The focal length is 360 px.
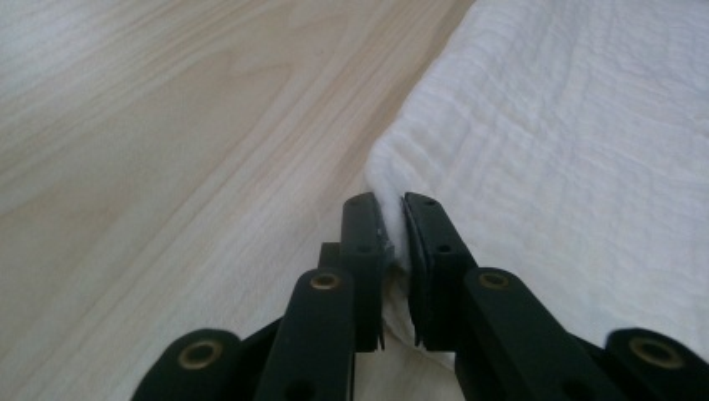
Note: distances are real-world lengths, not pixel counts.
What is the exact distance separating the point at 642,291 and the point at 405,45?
12.9cm

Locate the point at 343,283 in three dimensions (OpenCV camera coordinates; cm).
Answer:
(-0.2, 1.6, 7.0)

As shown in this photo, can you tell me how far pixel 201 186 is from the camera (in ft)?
0.38

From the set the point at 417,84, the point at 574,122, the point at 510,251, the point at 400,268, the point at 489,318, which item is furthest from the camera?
the point at 574,122

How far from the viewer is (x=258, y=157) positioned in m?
0.12

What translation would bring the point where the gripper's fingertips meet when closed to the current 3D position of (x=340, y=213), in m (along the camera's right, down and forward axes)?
(-0.014, -0.003, 0.006)

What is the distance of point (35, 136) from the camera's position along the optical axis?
11.1cm

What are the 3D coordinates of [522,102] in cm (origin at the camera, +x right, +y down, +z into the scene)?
(7.5, -4.4, 16.1)

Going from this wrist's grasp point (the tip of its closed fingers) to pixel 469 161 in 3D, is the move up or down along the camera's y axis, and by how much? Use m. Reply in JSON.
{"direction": "up", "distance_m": 0.022}

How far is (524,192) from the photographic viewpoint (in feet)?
0.42

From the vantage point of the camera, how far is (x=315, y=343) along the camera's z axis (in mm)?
56

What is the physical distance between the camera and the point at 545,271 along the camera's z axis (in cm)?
10.8

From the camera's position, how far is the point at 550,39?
0.19 meters

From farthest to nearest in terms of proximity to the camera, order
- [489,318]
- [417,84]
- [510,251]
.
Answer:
[417,84] > [510,251] > [489,318]

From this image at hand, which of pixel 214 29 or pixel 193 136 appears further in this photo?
pixel 214 29

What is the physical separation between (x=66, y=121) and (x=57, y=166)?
17 mm

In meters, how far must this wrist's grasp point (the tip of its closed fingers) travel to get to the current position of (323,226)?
0.02

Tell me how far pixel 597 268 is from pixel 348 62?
11.8 centimetres

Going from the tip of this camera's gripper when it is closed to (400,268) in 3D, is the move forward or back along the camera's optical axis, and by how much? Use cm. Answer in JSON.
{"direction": "back", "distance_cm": 2.5}

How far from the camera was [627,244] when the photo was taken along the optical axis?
0.414ft

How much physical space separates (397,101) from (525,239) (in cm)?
7.1

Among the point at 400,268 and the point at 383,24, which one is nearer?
the point at 400,268

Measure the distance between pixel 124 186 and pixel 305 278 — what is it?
7.4cm

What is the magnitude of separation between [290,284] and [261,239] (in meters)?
0.02

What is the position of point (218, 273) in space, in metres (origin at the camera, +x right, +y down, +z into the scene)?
(-0.039, 0.021, 0.104)

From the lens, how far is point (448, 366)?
0.10 metres

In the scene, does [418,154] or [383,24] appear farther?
[383,24]
